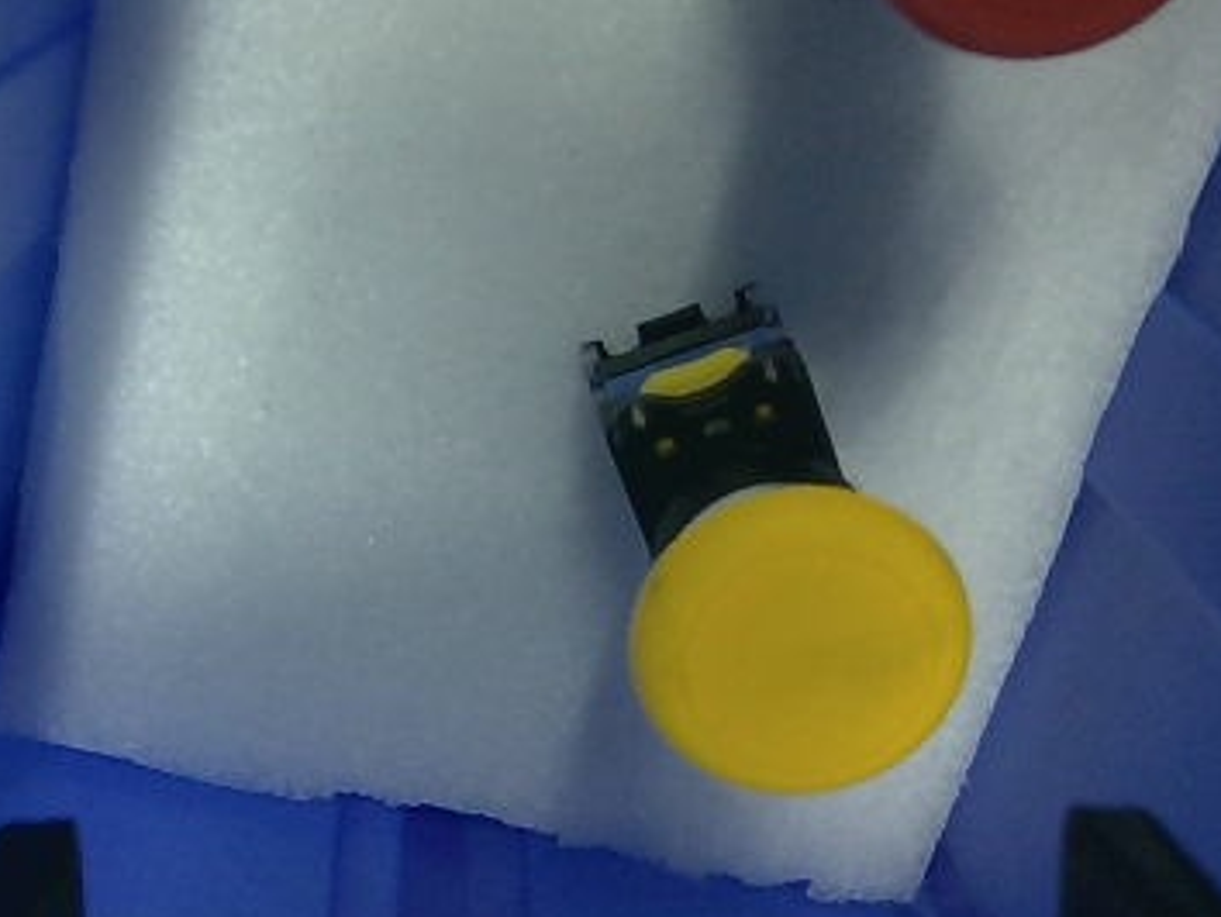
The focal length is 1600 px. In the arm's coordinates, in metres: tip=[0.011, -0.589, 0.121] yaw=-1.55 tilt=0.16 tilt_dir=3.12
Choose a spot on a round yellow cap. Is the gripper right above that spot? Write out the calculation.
Round yellow cap: at (805, 632)
Spot straight below the gripper: (518, 474)
Error right in the image ≈ 0.028 m
Error up in the image ≈ 0.012 m (measured in the arm's xy plane; from this camera angle, the point appears below the landing spot)
Image right, in the arm's axes = (cos(yaw), sin(yaw)) = (cos(-1.55), sin(-1.55)) = (0.021, -1.000)
Image up, in the arm's axes = (-sin(yaw), cos(yaw)) = (1.000, 0.021)
Move = error right * image right + error up * image up = 0.028 * (0.021, -1.000) + 0.012 * (1.000, 0.021) = (0.013, -0.028) m
Target = tip + move = (0.011, -0.589) + (0.013, -0.028) = (0.024, -0.617) m
Distance to move = sqrt(0.013^2 + (-0.028)^2) = 0.031 m
Lined up (within 0.02 m)? 0.031 >= 0.02, so no
